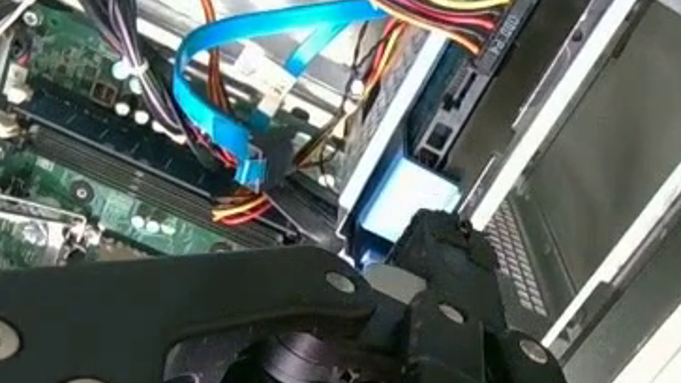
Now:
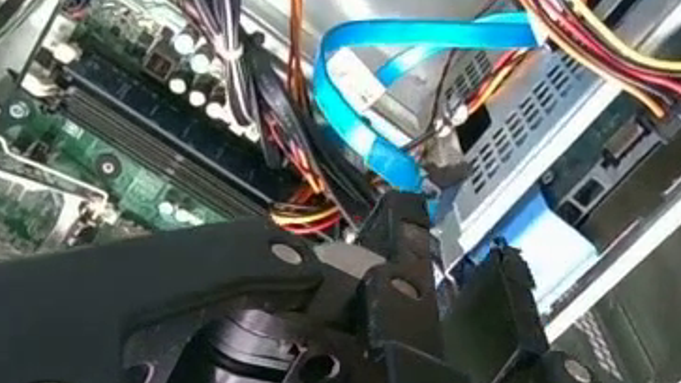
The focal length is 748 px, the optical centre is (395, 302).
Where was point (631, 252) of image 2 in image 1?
[496, 185]
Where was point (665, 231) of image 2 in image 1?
[522, 162]
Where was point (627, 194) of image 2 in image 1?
[478, 132]
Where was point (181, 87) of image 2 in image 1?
[125, 109]
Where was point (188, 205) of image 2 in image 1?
[158, 217]
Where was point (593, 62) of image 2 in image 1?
[411, 16]
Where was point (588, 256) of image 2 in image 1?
[452, 196]
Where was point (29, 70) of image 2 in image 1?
out of view
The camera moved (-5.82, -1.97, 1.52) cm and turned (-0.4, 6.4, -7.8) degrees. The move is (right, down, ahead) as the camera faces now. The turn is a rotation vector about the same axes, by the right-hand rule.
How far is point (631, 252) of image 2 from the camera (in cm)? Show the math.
Same point in image 1: (496, 185)
Lens distortion: small
Without the rotation = (496, 185) rotated by (0.4, -6.4, 7.8) degrees = (427, 190)
Parallax in x = 427 - 631 = -204 px
Pixels from centre = 427 - 395 = 32 px
Depth = (focal length * move right - pixels from centre * move ahead) / parallax = (748 * (-5.82) - 32 * 1.52) / (-204) = (-4353.36 - 48.64) / (-204) = -4402 / (-204) = 21.6 cm
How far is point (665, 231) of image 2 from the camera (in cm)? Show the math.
Same point in image 1: (522, 162)
Lens distortion: small
Without the rotation = (522, 162) rotated by (0.4, -6.4, 7.8) degrees = (456, 171)
Parallax in x = 456 - 665 = -209 px
Pixels from centre = 456 - 395 = 61 px
Depth = (focal length * move right - pixels from centre * move ahead) / parallax = (748 * (-5.82) - 61 * 1.52) / (-209) = (-4353.36 - 92.72) / (-209) = -4446.08 / (-209) = 21.3 cm
